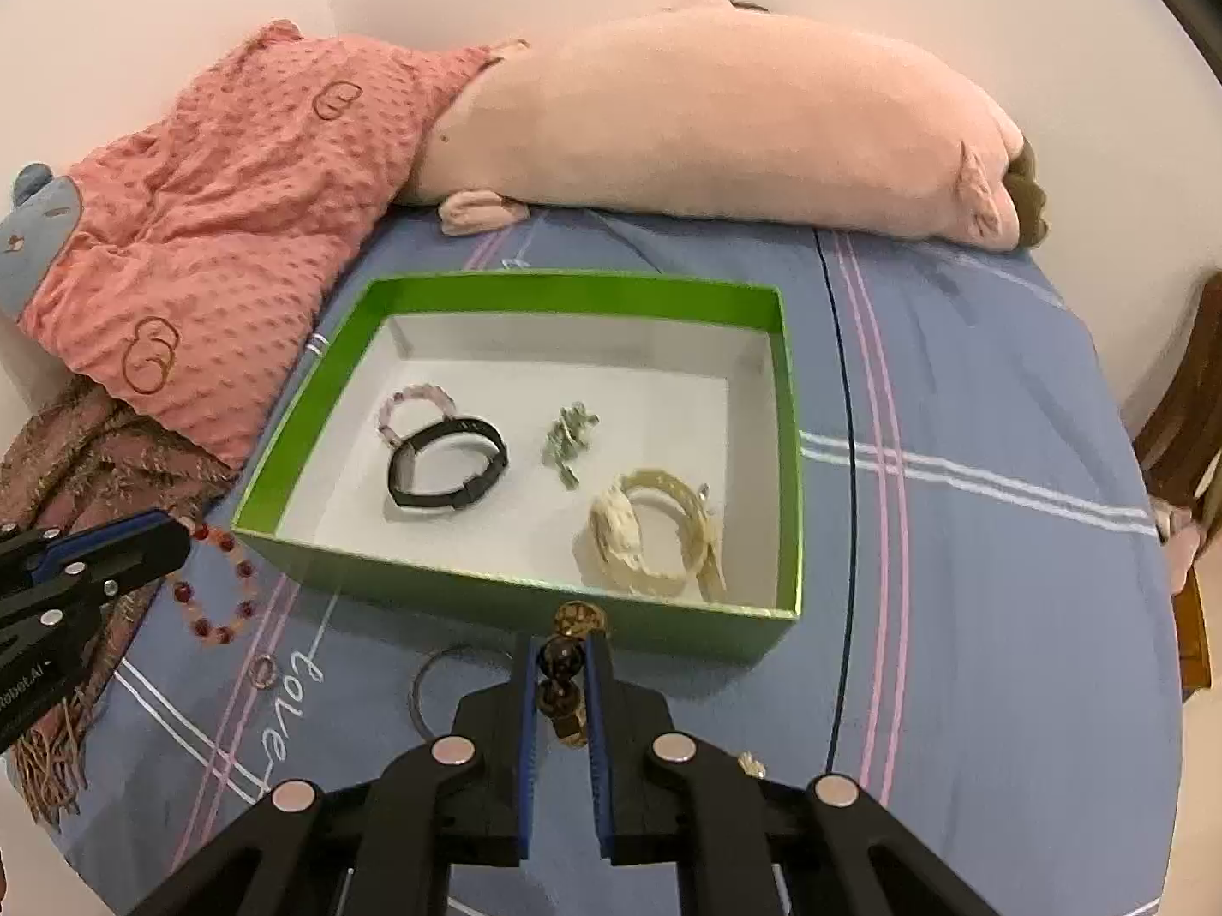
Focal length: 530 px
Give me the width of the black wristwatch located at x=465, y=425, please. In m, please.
About 0.070 m.
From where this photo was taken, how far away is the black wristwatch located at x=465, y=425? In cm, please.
About 32.1 cm.
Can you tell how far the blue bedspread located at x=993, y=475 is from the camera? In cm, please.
About 27.9 cm.
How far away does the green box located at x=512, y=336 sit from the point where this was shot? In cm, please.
About 36.0 cm.
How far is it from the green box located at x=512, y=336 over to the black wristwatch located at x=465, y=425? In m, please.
About 0.085 m.
